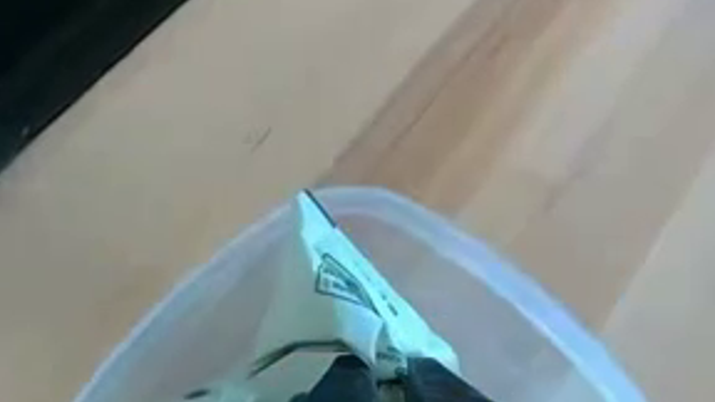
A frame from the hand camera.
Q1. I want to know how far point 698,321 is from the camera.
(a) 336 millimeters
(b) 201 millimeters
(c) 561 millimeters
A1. (b) 201 millimeters

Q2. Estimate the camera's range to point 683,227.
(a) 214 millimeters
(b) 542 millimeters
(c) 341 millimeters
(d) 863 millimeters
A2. (a) 214 millimeters

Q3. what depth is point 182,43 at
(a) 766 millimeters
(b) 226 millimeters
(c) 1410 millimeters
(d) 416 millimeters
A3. (b) 226 millimeters

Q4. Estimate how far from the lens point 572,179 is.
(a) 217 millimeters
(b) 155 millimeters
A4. (a) 217 millimeters

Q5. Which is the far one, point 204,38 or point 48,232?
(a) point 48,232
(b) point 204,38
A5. (b) point 204,38

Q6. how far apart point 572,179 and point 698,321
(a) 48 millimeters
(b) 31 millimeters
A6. (a) 48 millimeters

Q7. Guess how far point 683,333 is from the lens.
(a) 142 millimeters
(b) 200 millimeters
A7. (b) 200 millimeters

